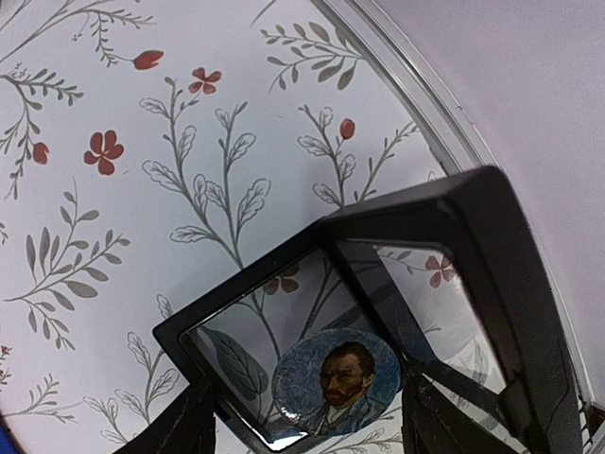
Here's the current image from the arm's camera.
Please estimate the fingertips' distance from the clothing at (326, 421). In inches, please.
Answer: 0.6 inches
